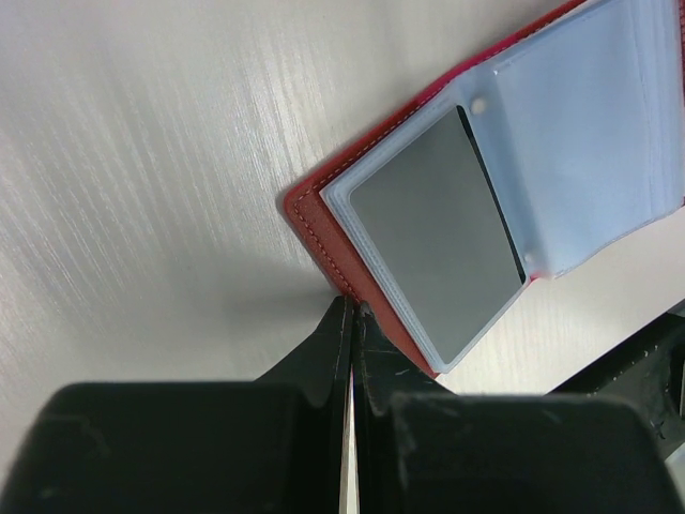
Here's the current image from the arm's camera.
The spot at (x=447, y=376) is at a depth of 18.7 cm.
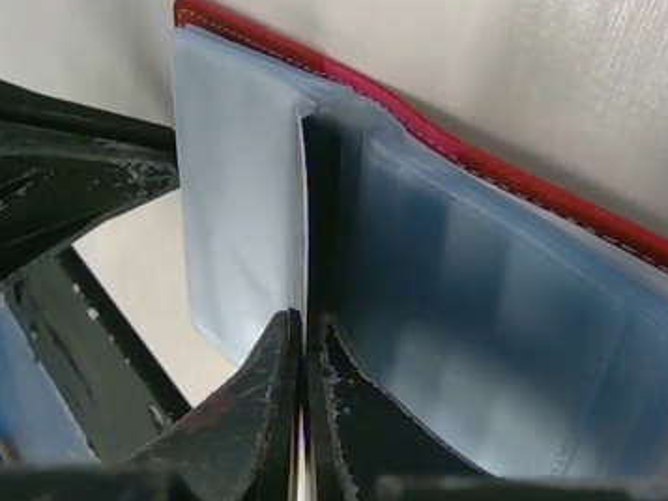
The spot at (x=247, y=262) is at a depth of 18.0 cm.
